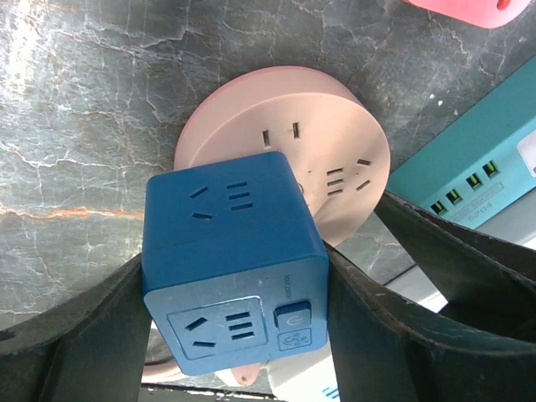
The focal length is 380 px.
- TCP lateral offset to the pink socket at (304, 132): Right: 2.7 centimeters.
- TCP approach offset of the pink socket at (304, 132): 4.4 centimeters.
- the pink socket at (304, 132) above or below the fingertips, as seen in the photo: Above.
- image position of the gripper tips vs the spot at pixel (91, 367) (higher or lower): Higher.
